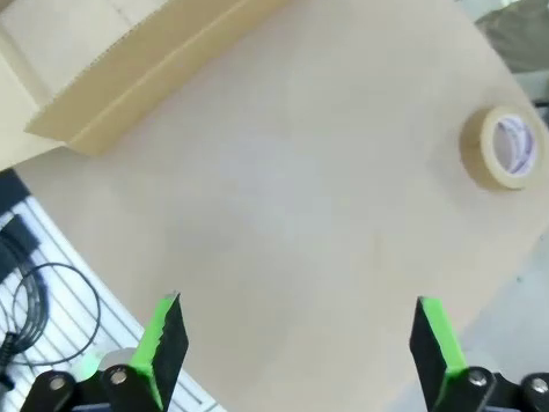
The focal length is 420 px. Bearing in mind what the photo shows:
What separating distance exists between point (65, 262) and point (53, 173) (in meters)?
0.198

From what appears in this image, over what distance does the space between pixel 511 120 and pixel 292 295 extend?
365 millimetres

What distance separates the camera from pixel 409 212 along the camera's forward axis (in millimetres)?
503

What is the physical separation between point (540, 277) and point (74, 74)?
1.929m

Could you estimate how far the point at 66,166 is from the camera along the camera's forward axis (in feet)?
1.447

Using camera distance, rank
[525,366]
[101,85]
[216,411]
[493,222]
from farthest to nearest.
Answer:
[525,366] → [216,411] → [493,222] → [101,85]

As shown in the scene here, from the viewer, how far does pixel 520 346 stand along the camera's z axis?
5.304ft

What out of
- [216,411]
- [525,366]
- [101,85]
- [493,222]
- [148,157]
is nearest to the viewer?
[101,85]

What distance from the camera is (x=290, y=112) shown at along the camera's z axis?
1.575 ft

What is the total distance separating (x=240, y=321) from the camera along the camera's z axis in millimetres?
472

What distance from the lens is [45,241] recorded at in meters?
0.573

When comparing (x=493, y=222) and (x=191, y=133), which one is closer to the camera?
(x=191, y=133)

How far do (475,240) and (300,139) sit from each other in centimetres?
27.2

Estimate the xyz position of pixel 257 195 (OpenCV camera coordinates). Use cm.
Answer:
(-1.9, -1.2, 47.5)

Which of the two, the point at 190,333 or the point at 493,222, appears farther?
the point at 493,222

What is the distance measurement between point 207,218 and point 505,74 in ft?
1.519

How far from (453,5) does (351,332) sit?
470 millimetres

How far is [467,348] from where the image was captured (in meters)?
1.573

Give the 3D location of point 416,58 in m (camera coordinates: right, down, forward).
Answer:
(0.186, -0.192, 0.505)

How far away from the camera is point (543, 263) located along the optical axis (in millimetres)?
1629

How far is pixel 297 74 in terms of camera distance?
48.1 cm

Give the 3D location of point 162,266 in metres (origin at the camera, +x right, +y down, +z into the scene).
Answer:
(-0.125, 0.069, 0.458)
